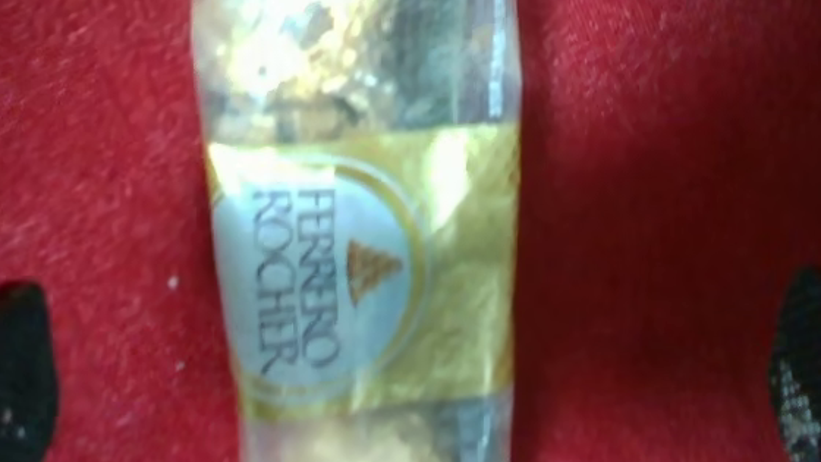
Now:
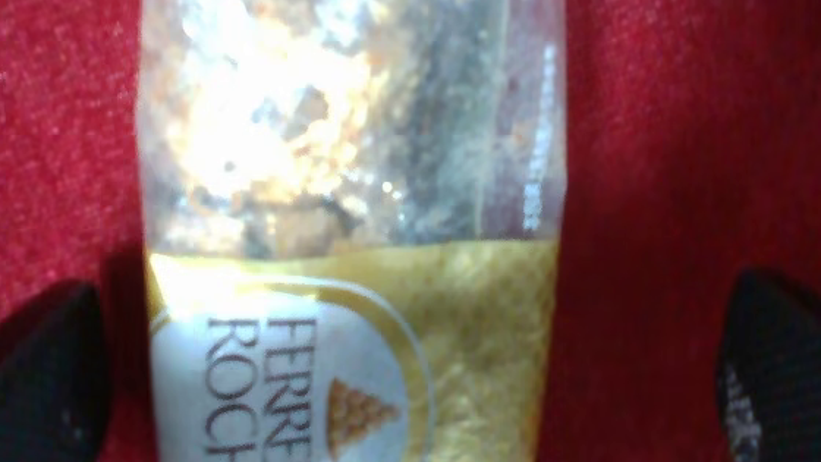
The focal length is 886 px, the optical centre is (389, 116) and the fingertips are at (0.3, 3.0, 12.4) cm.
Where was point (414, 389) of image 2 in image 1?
[413, 246]
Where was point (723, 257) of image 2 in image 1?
[668, 148]
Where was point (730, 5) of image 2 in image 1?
out of view
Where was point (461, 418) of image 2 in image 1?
[450, 268]
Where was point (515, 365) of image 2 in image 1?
[491, 224]
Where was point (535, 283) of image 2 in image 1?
[502, 158]
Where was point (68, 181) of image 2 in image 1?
[138, 113]
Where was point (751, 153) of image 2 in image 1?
[683, 59]
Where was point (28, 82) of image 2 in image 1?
[103, 34]
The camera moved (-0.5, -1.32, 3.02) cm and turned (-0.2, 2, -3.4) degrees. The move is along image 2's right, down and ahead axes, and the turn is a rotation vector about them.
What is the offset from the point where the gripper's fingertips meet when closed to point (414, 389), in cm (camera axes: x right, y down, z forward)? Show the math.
In image 1: (413, 246)
Lens distortion: small
Corrected for the turn = (413, 246) rotated by (0.2, -2, 3.4) degrees = (374, 243)
Shift in y = 243 - 389 = -146 px
Pixels from centre = 243 - 116 = 127 px
Depth = (focal length * move down - pixels from centre * move ahead) / shift = (886 * (-1.32) - 127 * 3.02) / (-146) = (-1169.52 - 383.54) / (-146) = -1553.06 / (-146) = 10.6 cm
Right of the camera = (x - centre x) * depth / focal length = (414 - 389) * 10.6 / 886 = 0.3 cm
Down from the camera = (y - centre y) * depth / focal length = (389 - 116) * 10.6 / 886 = 3.3 cm
Offset = (right, down, depth) - fingertips = (0.3, 3.3, 10.6) - (0.3, 3.0, 12.4) = (0.0, 0.3, -1.8) cm
Would closing now pinch that exact spot? yes
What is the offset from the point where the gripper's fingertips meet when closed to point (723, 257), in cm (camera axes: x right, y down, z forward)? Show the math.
In image 1: (668, 148)
Lens distortion: small
Corrected for the turn = (668, 148) rotated by (0.2, -2, 3.4) degrees = (632, 160)
Shift in y = 160 - 257 = -97 px
Pixels from centre = 160 - 116 = 44 px
Depth = (focal length * move down - pixels from centre * move ahead) / shift = (886 * (-1.32) - 44 * 3.02) / (-97) = (-1169.52 - 132.88) / (-97) = -1302.4 / (-97) = 13.4 cm
Right of the camera = (x - centre x) * depth / focal length = (723 - 389) * 13.4 / 886 = 5.1 cm
Down from the camera = (y - centre y) * depth / focal length = (257 - 116) * 13.4 / 886 = 2.1 cm
Offset = (right, down, depth) - fingertips = (5.1, 2.1, 13.4) - (0.3, 3.0, 12.4) = (4.8, -0.9, 1.0) cm
Would closing now pinch that exact spot? maybe
